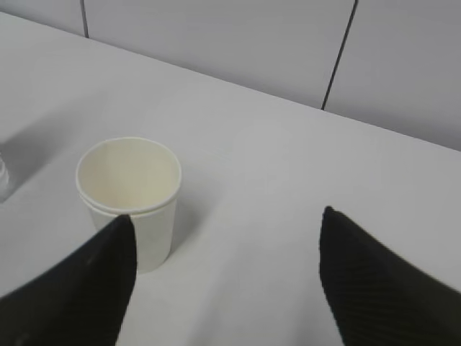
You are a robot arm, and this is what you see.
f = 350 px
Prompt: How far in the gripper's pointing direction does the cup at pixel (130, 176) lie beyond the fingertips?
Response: 6.1 inches.

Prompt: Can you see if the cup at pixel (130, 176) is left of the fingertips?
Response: Yes.

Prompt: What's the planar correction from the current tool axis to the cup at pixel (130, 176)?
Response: 3.0 inches left; 2.2 inches down.

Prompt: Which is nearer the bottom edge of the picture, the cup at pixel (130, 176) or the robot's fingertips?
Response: The robot's fingertips.

